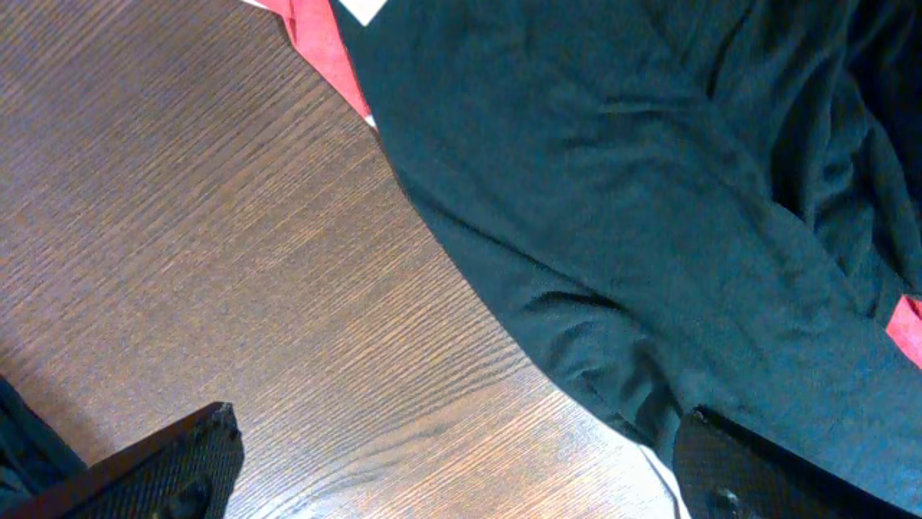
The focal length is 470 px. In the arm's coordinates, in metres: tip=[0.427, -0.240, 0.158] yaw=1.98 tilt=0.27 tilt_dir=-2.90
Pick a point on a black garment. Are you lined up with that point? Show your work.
Black garment: at (654, 175)
Where the gripper would land: (444, 272)
Offset right in the picture ≈ 0.109 m
Offset up in the picture ≈ 0.054 m
Picture right, in the arm's axes = (cos(yaw), sin(yaw)) = (cos(1.98), sin(1.98)) = (-0.398, 0.917)
Picture up, in the arm's axes = (-sin(yaw), cos(yaw)) = (-0.917, -0.398)
Move = offset right * picture right + offset up * picture up = 0.109 * (-0.398, 0.917) + 0.054 * (-0.917, -0.398) = (-0.093, 0.078) m
New position = tip + move = (0.427, -0.240) + (-0.093, 0.078) = (0.334, -0.162) m
Length of the move = sqrt((-0.093)^2 + 0.078^2) = 0.121 m
Lined up (within 0.02 m)? 0.121 >= 0.02, so no
